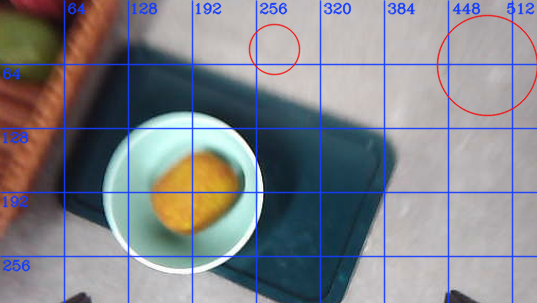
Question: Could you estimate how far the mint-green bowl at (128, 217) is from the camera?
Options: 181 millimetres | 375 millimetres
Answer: 375 millimetres

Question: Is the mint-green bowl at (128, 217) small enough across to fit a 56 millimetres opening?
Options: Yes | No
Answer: No

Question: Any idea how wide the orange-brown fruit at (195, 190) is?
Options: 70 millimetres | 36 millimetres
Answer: 70 millimetres

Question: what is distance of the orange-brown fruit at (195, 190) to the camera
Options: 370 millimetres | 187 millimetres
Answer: 370 millimetres

